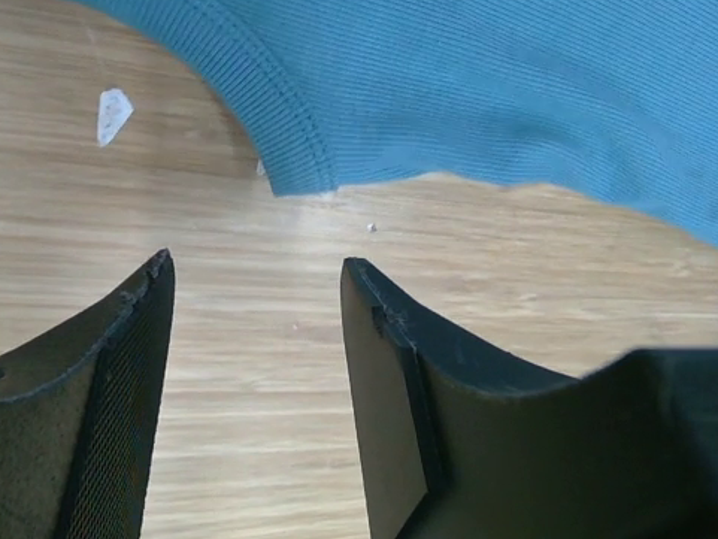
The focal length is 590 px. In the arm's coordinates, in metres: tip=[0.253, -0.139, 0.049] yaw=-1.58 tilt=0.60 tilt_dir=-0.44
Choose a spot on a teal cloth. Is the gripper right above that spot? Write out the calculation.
Teal cloth: pixel (509, 9)
Going straight down, the gripper lands at: (229, 216)
Error right in the picture ≈ 0.089 m
Error up in the picture ≈ 0.062 m
Picture right, in the arm's axes = (cos(yaw), sin(yaw)) = (cos(-1.58), sin(-1.58)) = (-0.009, -1.000)
Picture up, in the arm's axes = (-sin(yaw), cos(yaw)) = (1.000, -0.009)
Move = error right × picture right + error up × picture up = 0.089 × (-0.009, -1.000) + 0.062 × (1.000, -0.009) = (0.061, -0.090) m
New position = tip + move = (0.253, -0.139) + (0.061, -0.090) = (0.314, -0.229) m
Distance to move = √(0.061² + (-0.090)²) = 0.109 m
Lined up (within 0.02 m)? 0.109 ≥ 0.02, so no
